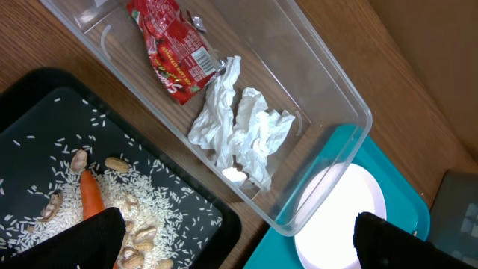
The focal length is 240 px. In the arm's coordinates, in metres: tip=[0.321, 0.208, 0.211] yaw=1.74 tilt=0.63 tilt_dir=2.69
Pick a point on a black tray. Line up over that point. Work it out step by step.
Black tray: pixel (28, 107)
Going straight down, the gripper lands at: (168, 169)
Offset right in the picture: about -0.139 m
Offset up in the picture: about 0.066 m
Picture right, in the arm's axes = (cos(yaw), sin(yaw)) = (cos(1.74), sin(1.74)) = (-0.168, 0.986)
Picture up, in the arm's axes = (-sin(yaw), cos(yaw)) = (-0.986, -0.168)
Move = offset right * picture right + offset up * picture up = -0.139 * (-0.168, 0.986) + 0.066 * (-0.986, -0.168) = (-0.042, -0.148) m
Target = tip + move = (0.321, 0.208) + (-0.042, -0.148) = (0.279, 0.060) m
Distance to move = sqrt((-0.042)^2 + (-0.148)^2) = 0.154 m
Lined up to begin with (within 0.02 m)? 0.154 >= 0.02, so no
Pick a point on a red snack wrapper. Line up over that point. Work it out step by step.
Red snack wrapper: pixel (180, 57)
Going straight down, the gripper lands at: (168, 169)
Offset right in the picture: about 0.007 m
Offset up in the picture: about 0.132 m
Picture right, in the arm's axes = (cos(yaw), sin(yaw)) = (cos(1.74), sin(1.74)) = (-0.168, 0.986)
Picture up, in the arm's axes = (-sin(yaw), cos(yaw)) = (-0.986, -0.168)
Move = offset right * picture right + offset up * picture up = 0.007 * (-0.168, 0.986) + 0.132 * (-0.986, -0.168) = (-0.131, -0.015) m
Target = tip + move = (0.321, 0.208) + (-0.131, -0.015) = (0.190, 0.193) m
Distance to move = sqrt((-0.131)^2 + (-0.015)^2) = 0.132 m
Lined up to begin with (within 0.02 m)? 0.132 >= 0.02, so no
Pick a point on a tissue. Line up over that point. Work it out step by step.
Tissue: pixel (211, 130)
Going straight down, the gripper lands at: (168, 169)
Offset right in the picture: about 0.048 m
Offset up in the picture: about 0.049 m
Picture right, in the arm's axes = (cos(yaw), sin(yaw)) = (cos(1.74), sin(1.74)) = (-0.168, 0.986)
Picture up, in the arm's axes = (-sin(yaw), cos(yaw)) = (-0.986, -0.168)
Move = offset right * picture right + offset up * picture up = 0.048 * (-0.168, 0.986) + 0.049 * (-0.986, -0.168) = (-0.056, 0.039) m
Target = tip + move = (0.321, 0.208) + (-0.056, 0.039) = (0.265, 0.247) m
Distance to move = sqrt((-0.056)^2 + 0.039^2) = 0.068 m
Lined up to begin with (within 0.02 m)? 0.068 >= 0.02, so no
